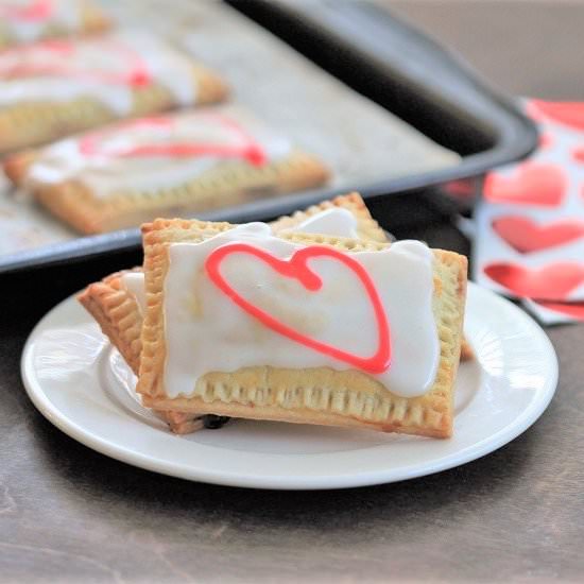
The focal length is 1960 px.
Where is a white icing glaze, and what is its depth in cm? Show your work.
Position in the image: (299, 308)
Opposite edges: (164, 310), (431, 314)
Span in the image = √((431 − 164)² + (314 − 310)²) = 267 px
Actual span ≈ 8.6 cm
Depth = focal length × actual span / span in the image = 1960 × 8.6 / 267 = 63.1 cm
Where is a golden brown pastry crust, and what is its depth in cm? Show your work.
Position in the image: (303, 384)
Opposite edges: (143, 330), (452, 381)
Span in the image = √((452 − 143)² + (381 − 330)²) = 313 px
Actual span ≈ 10.0 cm
Depth = focal length × actual span / span in the image = 1960 × 10.0 / 313 = 62.6 cm
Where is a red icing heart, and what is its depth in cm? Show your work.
Position in the image: (176, 149)
Opposite edges: (79, 142), (263, 151)
Span in the image = √((263 − 79)² + (151 − 142)²) = 184 px
Actual span ≈ 8.6 cm
Depth = focal length × actual span / span in the image = 1960 × 8.6 / 184 = 91.6 cm
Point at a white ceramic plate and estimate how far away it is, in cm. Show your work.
Position in the image: (277, 446)
Opposite edges: (39, 408), (545, 408)
Span in the image = 545 − 39 = 506 px
Actual span ≈ 16.4 cm
Depth = focal length × actual span / span in the image = 1960 × 16.4 / 506 = 63.5 cm
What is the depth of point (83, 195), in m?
0.867
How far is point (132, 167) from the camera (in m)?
0.889
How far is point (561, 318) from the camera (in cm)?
76.1
